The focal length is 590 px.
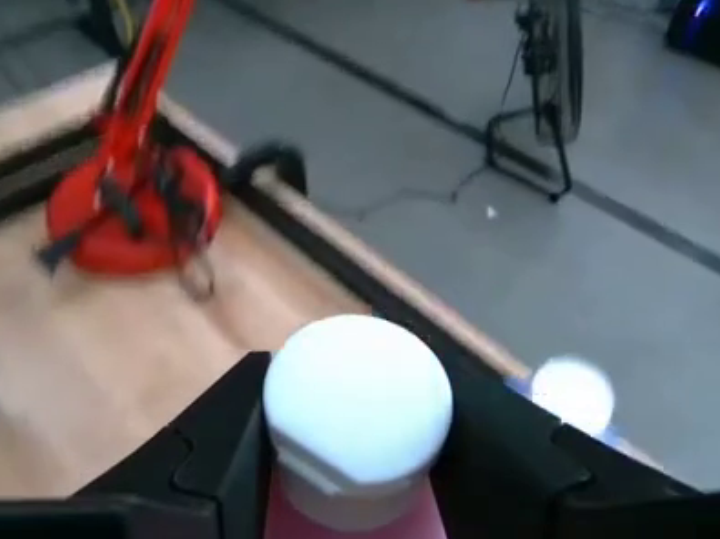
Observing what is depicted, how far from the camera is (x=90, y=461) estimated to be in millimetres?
355

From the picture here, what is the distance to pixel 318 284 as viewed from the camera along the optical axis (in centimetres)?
46.5

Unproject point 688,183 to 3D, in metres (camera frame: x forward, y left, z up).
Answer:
(1.920, -1.000, 0.266)

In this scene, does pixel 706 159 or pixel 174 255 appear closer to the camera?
pixel 174 255

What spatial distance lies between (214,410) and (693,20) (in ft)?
9.285

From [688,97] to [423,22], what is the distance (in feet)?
3.512

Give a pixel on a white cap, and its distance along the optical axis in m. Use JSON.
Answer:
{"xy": [360, 396], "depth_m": 0.084}

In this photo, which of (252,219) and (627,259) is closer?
(252,219)

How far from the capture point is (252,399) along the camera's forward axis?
8.2 cm

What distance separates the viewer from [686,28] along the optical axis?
7.972ft

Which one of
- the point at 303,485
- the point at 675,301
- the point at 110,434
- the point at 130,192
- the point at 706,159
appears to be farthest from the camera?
the point at 706,159

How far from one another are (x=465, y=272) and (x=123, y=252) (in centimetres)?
126.2

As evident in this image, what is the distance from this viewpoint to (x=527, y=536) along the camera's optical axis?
66 millimetres

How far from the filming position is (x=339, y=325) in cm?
9.2

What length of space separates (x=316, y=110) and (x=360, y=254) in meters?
1.751

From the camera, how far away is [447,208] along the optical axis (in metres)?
1.788

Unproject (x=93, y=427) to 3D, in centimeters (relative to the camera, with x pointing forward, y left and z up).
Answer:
(37.1, 17.6, -10.4)

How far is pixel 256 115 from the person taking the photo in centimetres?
209.1
